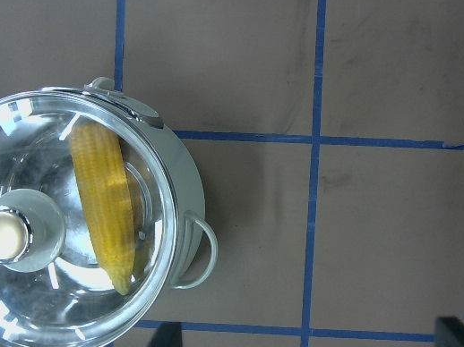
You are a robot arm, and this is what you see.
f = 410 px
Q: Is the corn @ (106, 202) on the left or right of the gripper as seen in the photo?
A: Left
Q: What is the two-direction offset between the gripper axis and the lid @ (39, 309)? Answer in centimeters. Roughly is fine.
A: Left 25 cm and down 10 cm
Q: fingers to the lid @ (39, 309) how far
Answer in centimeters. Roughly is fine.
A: 37 cm
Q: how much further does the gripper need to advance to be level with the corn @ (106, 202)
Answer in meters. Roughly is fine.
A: 0.26 m
